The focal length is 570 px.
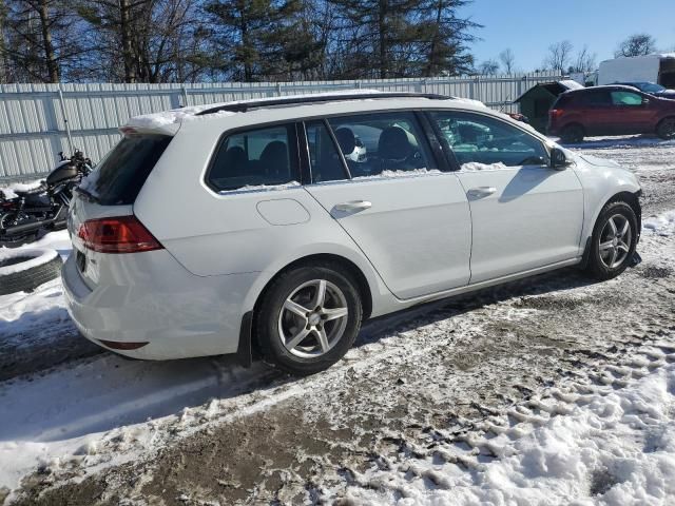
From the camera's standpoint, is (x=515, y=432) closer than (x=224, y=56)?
Yes

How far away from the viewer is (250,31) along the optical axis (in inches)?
1136

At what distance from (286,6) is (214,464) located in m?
29.5

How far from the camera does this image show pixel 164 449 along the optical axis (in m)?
2.99

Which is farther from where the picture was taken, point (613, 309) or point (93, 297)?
point (613, 309)

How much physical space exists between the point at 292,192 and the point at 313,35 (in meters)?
30.5

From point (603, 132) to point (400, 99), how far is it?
16218 millimetres

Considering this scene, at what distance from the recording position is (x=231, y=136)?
342cm

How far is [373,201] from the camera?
3.70 metres

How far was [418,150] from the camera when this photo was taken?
160 inches

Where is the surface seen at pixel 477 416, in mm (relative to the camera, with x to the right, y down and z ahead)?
(757, 889, 3092)

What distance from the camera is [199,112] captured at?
11.6ft

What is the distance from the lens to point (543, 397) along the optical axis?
3209 millimetres

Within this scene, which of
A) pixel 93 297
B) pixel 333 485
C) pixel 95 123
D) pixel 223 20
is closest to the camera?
pixel 333 485

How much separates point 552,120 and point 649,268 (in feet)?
47.3

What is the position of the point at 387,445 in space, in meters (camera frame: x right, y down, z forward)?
(0.26, 0.98, 2.91)

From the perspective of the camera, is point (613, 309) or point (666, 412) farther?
point (613, 309)

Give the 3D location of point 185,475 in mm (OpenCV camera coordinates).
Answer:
(-744, 1089, 2787)

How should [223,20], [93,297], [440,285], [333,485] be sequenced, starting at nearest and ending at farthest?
[333,485] < [93,297] < [440,285] < [223,20]

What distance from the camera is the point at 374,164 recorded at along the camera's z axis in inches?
153

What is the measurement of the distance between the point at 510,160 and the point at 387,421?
240 centimetres

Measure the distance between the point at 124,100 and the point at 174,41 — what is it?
14.5 metres

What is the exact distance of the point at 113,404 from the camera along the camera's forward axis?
346cm
